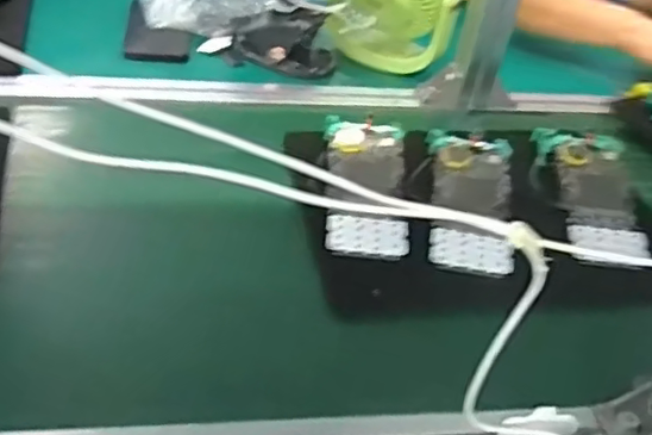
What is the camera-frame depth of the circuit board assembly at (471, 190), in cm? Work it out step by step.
Edge pixels: (472, 136), (472, 274)
Actual size across the line of sight ≈ 12.4 cm
Size in pixels = 274 − 136 = 138 px
Focal length ≈ 720 px
Distance from the camera = focal length × actual size ÷ size in pixels = 720 × 12.4 ÷ 138 = 64.7 cm
